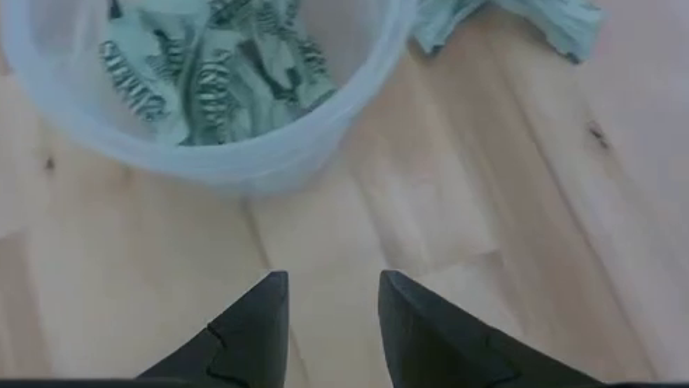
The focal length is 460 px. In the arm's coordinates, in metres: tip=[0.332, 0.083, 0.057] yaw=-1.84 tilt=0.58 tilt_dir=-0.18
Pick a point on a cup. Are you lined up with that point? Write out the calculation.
Cup: pixel (207, 83)
Going straight down, the gripper lands at: (330, 298)
Gap right in the picture ≈ -0.041 m
Gap up in the picture ≈ 0.069 m
Picture right, in the arm's axes = (cos(yaw), sin(yaw)) = (cos(-1.84), sin(-1.84)) = (-0.266, -0.964)
Picture up, in the arm's axes = (-sin(yaw), cos(yaw)) = (0.964, -0.266)
Move = gap right · picture right + gap up · picture up = -0.041 · (-0.266, -0.964) + 0.069 · (0.964, -0.266) = (0.077, 0.021) m
New position = tip + move = (0.332, 0.083) + (0.077, 0.021) = (0.409, 0.104) m
Length of the move = √(0.077² + 0.021²) = 0.080 m
Lined up (within 0.02 m)? 0.080 ≥ 0.02, so no
